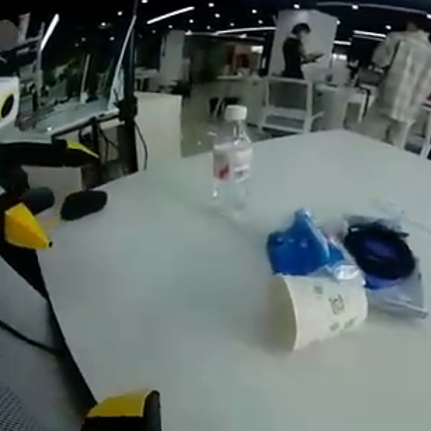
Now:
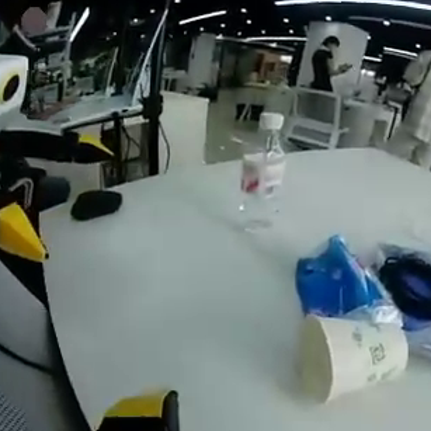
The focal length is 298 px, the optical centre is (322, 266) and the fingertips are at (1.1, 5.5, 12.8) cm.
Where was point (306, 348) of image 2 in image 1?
[274, 304]
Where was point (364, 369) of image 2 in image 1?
[326, 319]
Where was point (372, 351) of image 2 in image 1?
[332, 302]
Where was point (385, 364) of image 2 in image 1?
[345, 314]
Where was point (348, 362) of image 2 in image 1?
[310, 312]
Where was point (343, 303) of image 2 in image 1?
[309, 267]
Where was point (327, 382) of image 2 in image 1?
[293, 331]
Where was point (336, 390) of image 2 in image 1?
[301, 339]
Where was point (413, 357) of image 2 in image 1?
[374, 309]
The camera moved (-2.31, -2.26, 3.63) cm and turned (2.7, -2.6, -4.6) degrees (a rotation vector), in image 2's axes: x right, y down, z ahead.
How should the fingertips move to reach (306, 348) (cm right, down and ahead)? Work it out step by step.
In image 1: (274, 304)
Lens distortion: small
Corrected for the turn = (274, 304) rotated by (-2.7, 2.6, 4.6) degrees = (284, 315)
Disparity in y = 315 - 348 = -33 px
Pixels from centre = 315 - 266 = 49 px
Depth = (focal length * move down - pixels from centre * move ahead) / disparity = (298 * (-2.26) - 49 * 3.63) / (-33) = (-673.48 - 177.87) / (-33) = -851.35 / (-33) = 25.8 cm
Right of the camera ≈ -1.4 cm
Down from the camera ≈ 7.3 cm
Offset = (right, down, depth) - fingertips = (-1.4, 7.3, 25.8) - (1.1, 5.5, 12.8) = (-2.5, 1.8, 13.0) cm
Would closing now pinch that exact spot? no
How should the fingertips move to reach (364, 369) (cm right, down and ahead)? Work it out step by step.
In image 1: (326, 319)
Lens distortion: too large to triangulate
Depth by eye ≈ 22.7 cm
Right of the camera ≈ 3.3 cm
Down from the camera ≈ 8.3 cm
Offset = (right, down, depth) - fingertips = (3.3, 8.3, 22.7) - (1.1, 5.5, 12.8) = (2.2, 2.8, 9.9) cm
Would closing now pinch that exact spot? no
